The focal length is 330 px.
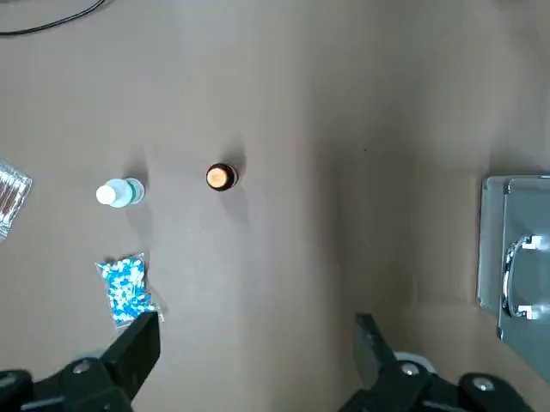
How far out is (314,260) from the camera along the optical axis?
619mm

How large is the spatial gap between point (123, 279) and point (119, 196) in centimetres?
17.6

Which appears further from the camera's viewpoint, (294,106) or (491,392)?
(294,106)

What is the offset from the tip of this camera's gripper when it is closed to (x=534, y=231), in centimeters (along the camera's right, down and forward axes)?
(33.9, -2.4, 26.8)

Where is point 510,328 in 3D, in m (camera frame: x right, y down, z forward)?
(0.336, 0.169, 0.474)

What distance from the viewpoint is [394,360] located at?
0.103 m

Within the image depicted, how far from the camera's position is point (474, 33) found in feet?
1.900

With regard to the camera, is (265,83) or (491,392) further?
(265,83)

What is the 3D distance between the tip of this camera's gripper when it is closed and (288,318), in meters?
0.499

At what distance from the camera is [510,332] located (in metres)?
0.476

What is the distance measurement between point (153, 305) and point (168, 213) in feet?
0.585

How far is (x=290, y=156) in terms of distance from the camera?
59.8 centimetres

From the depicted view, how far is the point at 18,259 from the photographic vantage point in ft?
2.004

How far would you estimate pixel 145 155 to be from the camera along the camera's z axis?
59.4cm

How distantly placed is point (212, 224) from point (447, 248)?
43.8cm

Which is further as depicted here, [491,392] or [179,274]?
[179,274]

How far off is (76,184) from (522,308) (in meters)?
0.719

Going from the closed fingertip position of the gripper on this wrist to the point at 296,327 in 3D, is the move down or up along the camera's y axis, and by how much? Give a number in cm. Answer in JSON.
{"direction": "down", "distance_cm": 17.1}

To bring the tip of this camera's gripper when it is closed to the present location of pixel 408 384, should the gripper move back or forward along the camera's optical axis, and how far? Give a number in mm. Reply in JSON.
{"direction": "back", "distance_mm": 67}

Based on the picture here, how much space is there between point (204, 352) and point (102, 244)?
28.0 cm

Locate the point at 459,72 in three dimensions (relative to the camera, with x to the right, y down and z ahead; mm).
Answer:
(324, -245, 586)

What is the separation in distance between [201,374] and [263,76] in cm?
56.9

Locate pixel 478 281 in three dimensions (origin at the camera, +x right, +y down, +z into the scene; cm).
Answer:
(38.0, 13.3, 62.4)

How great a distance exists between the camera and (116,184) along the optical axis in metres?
0.521

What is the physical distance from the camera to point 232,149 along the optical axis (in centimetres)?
59.5
